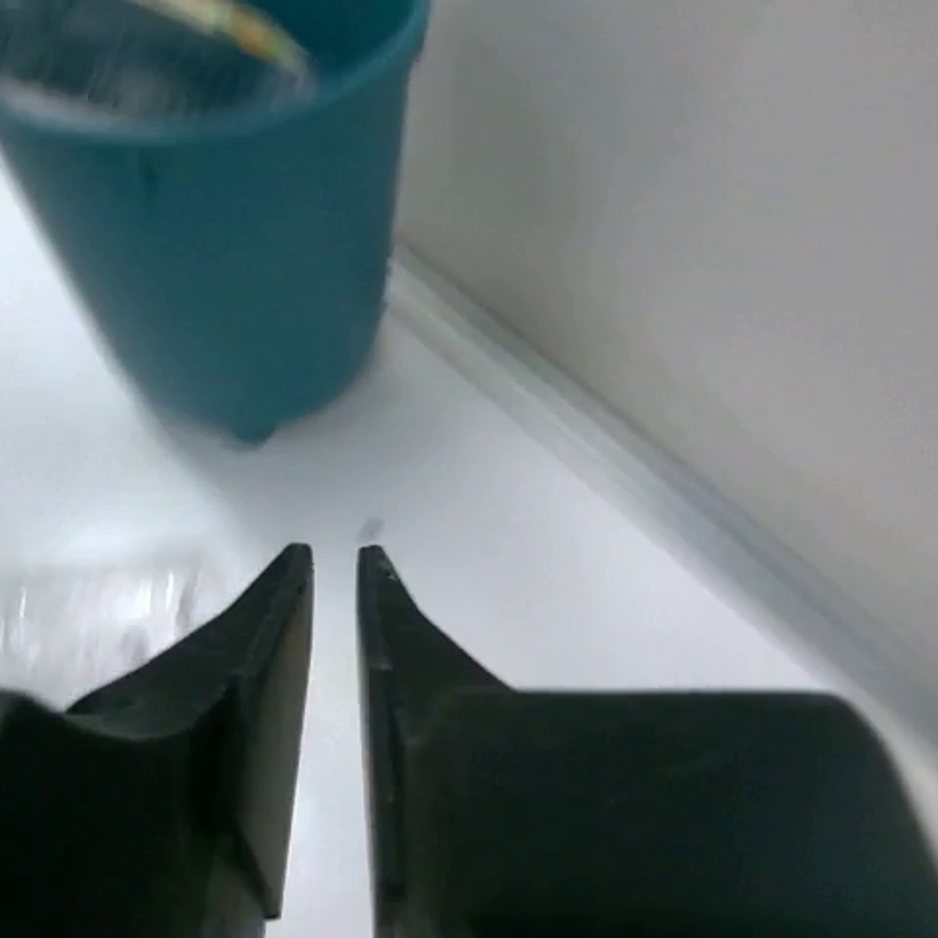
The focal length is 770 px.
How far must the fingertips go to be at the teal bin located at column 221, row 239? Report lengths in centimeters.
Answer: 26.1 centimeters.
